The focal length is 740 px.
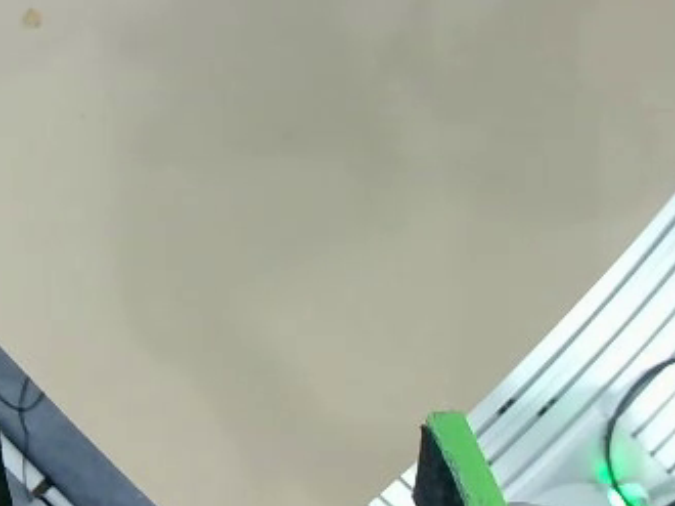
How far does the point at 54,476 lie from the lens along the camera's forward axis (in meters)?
1.700

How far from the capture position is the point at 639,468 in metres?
0.683

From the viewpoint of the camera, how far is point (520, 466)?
2.346 ft

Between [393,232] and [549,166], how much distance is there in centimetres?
12.8

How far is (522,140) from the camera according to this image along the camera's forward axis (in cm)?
54.1

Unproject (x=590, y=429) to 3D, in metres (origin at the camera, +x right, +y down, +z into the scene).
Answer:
(0.254, 0.172, 0.697)

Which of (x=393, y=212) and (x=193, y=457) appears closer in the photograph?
(x=393, y=212)

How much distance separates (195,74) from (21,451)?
1466 millimetres

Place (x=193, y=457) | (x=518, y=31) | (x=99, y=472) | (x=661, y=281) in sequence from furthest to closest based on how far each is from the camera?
(x=99, y=472) > (x=661, y=281) > (x=193, y=457) > (x=518, y=31)

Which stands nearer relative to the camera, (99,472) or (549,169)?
(549,169)

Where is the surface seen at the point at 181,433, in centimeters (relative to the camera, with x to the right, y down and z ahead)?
(-13.2, 15.7, 62.1)

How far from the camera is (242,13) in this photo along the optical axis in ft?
1.847

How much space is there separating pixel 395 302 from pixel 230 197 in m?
0.154

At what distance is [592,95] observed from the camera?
1.730 feet

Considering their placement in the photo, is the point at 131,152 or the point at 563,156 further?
the point at 131,152

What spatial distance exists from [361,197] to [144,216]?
181 millimetres

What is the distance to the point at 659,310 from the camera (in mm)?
672

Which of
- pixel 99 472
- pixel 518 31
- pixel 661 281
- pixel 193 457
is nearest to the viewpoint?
pixel 518 31

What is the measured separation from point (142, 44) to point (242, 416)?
0.321m

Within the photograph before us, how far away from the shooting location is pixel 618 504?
655 mm

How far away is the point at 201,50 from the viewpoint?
1.878 ft

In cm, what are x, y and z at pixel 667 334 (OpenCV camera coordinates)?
(32.3, 7.9, 67.4)

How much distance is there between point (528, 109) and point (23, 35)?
43.2 centimetres
